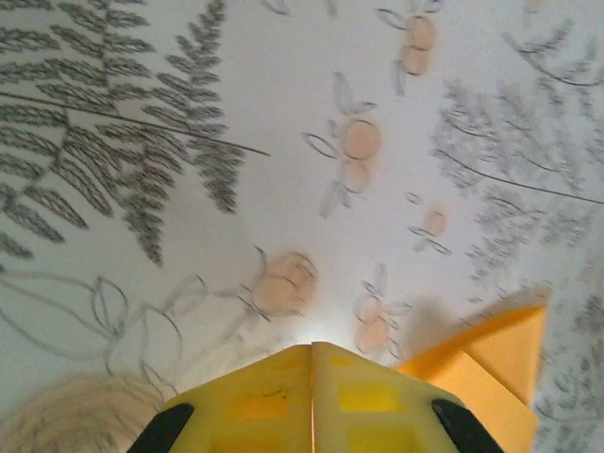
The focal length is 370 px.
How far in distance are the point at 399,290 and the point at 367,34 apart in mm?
77

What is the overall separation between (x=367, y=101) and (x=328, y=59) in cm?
1.6

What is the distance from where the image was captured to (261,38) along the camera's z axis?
0.08 metres

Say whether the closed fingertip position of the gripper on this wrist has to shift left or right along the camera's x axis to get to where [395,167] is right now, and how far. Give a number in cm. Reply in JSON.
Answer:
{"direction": "right", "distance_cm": 2.5}

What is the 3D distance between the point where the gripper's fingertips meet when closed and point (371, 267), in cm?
3.4

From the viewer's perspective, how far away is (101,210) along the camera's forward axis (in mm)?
72

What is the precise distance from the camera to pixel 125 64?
0.229ft

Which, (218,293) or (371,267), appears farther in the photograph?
(371,267)

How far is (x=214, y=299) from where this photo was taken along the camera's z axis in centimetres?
8.8

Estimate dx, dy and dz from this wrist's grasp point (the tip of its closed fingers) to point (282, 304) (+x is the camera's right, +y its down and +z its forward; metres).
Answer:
(-0.008, -0.014, 0.005)

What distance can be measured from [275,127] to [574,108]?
0.475 feet

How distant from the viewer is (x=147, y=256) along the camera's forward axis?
0.257ft

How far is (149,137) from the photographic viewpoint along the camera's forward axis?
0.244 feet

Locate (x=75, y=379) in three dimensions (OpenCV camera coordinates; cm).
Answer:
(-4.8, 3.2, 7.5)

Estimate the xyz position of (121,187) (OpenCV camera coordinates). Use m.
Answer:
(-0.037, -0.008, 0.073)

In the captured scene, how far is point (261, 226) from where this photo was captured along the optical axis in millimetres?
91

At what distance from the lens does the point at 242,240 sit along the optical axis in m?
0.09

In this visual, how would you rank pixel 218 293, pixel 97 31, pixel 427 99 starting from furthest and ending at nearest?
1. pixel 427 99
2. pixel 218 293
3. pixel 97 31

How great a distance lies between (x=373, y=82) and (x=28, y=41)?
76mm

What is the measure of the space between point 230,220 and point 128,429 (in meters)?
0.05

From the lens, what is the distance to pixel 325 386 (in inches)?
2.69

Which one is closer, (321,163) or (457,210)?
(321,163)

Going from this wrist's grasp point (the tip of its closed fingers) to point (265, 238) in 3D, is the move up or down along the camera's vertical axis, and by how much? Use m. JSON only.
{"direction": "up", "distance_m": 0.032}

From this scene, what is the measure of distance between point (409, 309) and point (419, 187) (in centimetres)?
4.1

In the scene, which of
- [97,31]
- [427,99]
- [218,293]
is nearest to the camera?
[97,31]

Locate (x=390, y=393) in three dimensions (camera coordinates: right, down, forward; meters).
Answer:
(0.016, 0.031, 0.069)
